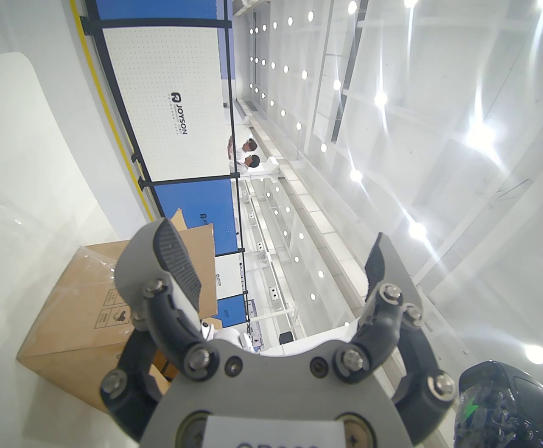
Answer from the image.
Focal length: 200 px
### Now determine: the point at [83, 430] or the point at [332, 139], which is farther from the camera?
point at [332, 139]

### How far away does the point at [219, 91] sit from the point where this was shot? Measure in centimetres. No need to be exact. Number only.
203

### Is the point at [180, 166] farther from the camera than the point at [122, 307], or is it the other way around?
point at [180, 166]

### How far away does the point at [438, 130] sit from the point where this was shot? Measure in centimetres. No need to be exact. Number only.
256

